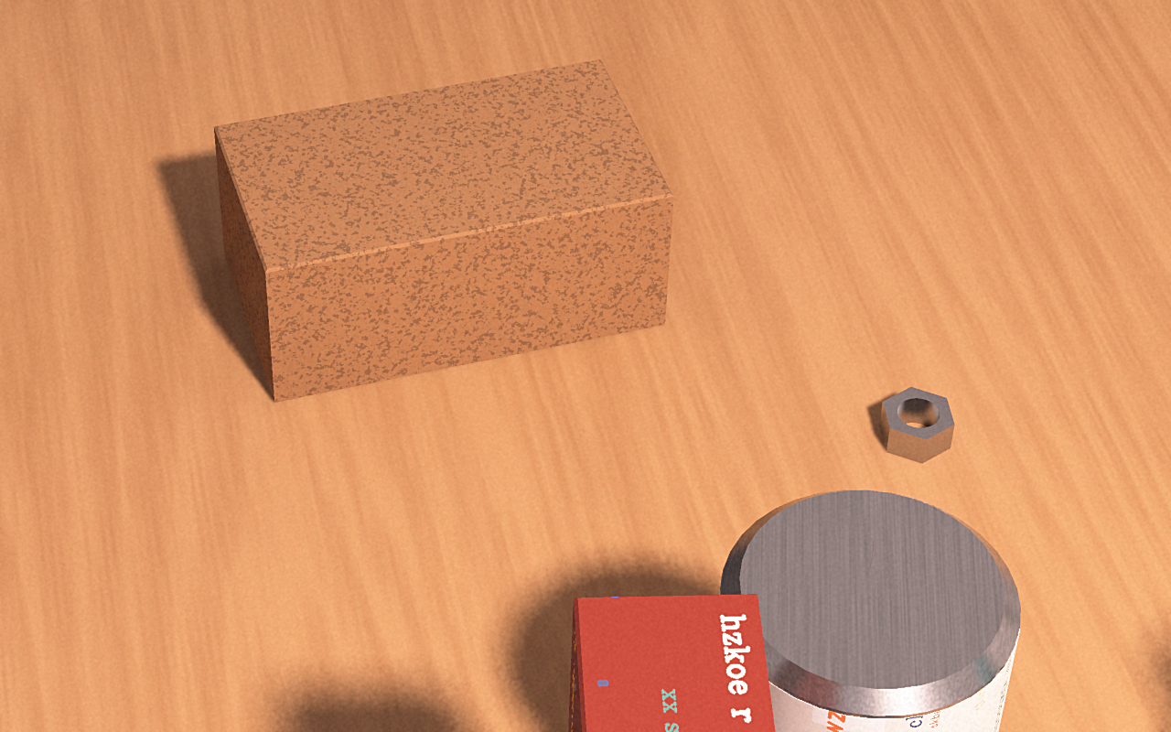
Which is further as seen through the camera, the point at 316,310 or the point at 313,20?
the point at 313,20

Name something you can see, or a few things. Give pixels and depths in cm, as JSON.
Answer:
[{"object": "box", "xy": [442, 227], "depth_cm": 77.6}]

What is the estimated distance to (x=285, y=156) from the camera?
0.797 metres

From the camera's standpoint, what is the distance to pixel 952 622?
581 mm

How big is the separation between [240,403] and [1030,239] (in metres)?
0.258

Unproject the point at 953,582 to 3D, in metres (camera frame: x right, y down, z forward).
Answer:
(0.081, 0.047, 0.589)

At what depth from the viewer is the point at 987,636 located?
57.8 centimetres

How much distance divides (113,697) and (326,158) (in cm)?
17.7

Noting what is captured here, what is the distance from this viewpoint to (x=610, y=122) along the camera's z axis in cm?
81.4

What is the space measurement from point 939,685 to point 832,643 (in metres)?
0.024

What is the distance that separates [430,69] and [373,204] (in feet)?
0.475

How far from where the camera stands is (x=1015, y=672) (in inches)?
28.74

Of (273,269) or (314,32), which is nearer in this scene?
(273,269)

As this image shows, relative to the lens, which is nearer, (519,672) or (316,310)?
(519,672)

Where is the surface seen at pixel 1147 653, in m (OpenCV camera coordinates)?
(0.154, 0.079, 0.736)

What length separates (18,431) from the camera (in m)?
0.786

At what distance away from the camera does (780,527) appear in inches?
23.61

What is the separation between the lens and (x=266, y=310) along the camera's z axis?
774 millimetres
